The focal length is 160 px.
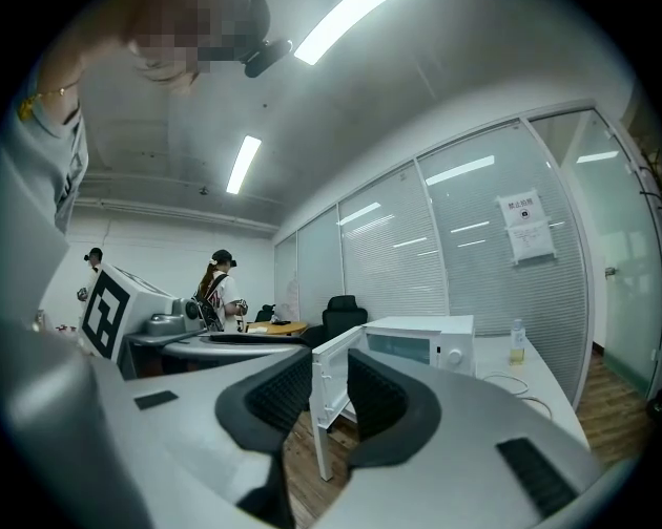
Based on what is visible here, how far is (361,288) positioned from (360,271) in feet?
0.580

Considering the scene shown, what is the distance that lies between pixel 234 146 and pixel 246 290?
101.90 inches

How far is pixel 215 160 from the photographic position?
201.1 centimetres

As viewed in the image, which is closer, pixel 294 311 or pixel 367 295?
pixel 367 295

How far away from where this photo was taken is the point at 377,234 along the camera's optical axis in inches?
60.18

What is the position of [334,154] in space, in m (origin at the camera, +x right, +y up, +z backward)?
(0.050, 1.644, -2.115)

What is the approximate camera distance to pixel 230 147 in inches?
74.18

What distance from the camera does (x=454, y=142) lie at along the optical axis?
941 mm

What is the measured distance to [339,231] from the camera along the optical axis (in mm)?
1933

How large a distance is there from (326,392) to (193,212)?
3.247m

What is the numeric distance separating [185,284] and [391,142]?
381.6cm

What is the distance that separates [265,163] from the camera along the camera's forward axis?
2.414m

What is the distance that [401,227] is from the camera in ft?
4.381

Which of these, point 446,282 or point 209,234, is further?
point 209,234

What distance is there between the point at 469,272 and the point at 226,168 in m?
3.495

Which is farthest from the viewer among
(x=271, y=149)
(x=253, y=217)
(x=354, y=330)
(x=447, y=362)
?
(x=253, y=217)

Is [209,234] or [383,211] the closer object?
[383,211]

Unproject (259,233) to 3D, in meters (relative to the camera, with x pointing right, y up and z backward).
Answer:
(-1.631, 0.708, -3.403)

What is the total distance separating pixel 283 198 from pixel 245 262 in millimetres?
1606

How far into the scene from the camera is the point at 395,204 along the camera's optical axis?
1.395 m

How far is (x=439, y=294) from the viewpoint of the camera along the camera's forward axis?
3.457ft

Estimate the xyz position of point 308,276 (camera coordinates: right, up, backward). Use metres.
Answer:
(-0.343, -0.183, -2.379)

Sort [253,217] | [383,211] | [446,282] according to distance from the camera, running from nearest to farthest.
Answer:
[446,282] < [383,211] < [253,217]
